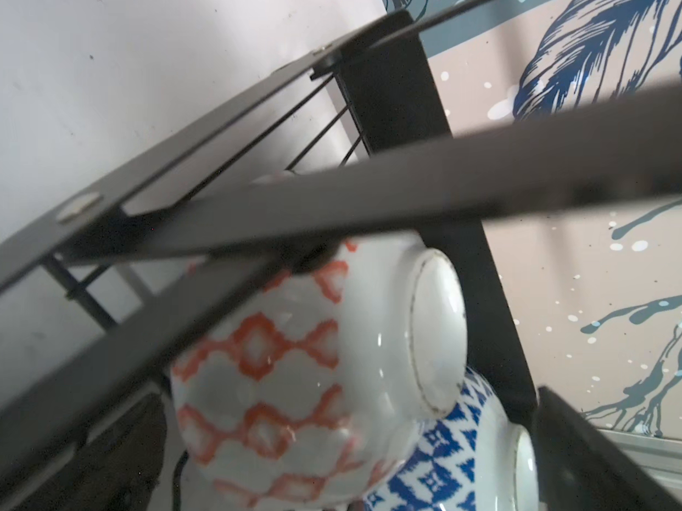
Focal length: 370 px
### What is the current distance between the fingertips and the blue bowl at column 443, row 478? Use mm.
About 83 millimeters from the blue bowl at column 443, row 478.

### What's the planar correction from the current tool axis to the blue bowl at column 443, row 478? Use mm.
You'd move 36 millimeters to the right and 71 millimeters down.

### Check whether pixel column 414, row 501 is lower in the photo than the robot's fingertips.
Yes.

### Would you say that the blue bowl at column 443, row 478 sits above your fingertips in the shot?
No.

